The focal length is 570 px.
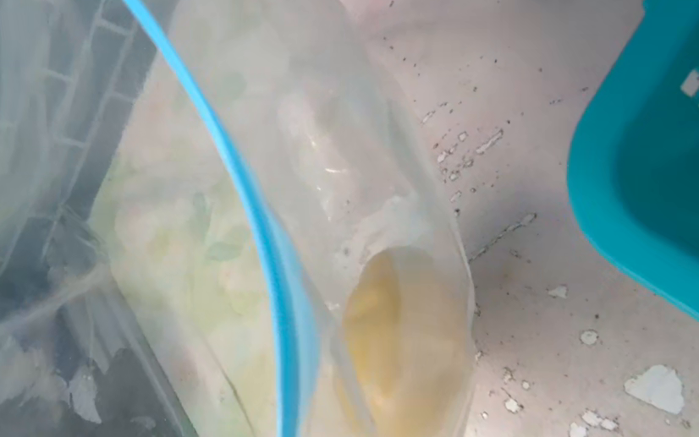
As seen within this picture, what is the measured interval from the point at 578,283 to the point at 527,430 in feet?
0.234

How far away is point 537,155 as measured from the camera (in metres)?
0.313

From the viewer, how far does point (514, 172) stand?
318 millimetres

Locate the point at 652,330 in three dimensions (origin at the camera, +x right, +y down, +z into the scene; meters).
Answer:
(0.127, 0.046, 0.271)

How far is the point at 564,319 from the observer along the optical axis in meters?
0.293

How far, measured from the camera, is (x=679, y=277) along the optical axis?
0.171 meters

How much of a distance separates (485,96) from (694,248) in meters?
0.175

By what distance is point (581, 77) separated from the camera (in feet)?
1.006

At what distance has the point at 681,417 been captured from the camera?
260mm

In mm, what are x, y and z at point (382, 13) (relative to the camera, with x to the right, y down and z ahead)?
(18, -124, 387)

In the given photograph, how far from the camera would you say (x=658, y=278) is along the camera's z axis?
173mm

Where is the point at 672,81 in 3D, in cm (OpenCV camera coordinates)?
(9.2, -3.7, 18.8)

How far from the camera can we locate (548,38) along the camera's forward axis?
1.047 ft

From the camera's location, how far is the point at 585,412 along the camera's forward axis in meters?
0.281
